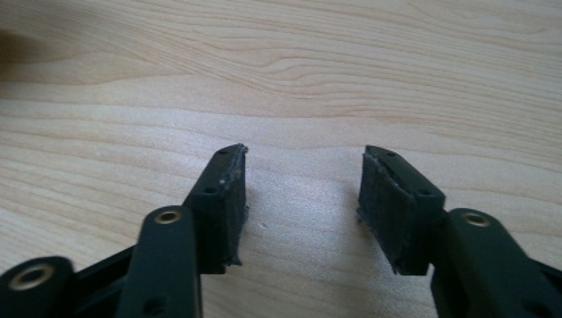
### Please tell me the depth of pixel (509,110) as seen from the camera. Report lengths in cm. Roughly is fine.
13

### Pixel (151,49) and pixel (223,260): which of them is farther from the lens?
pixel (151,49)

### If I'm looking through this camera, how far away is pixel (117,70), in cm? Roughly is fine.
14

